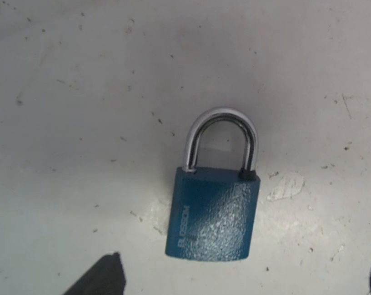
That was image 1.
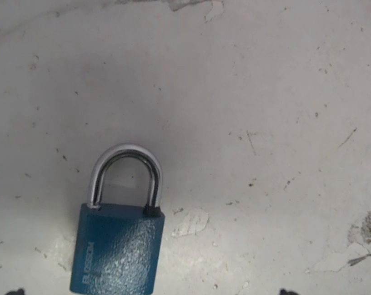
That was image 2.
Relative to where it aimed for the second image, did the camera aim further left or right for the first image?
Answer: left
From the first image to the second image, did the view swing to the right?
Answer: yes
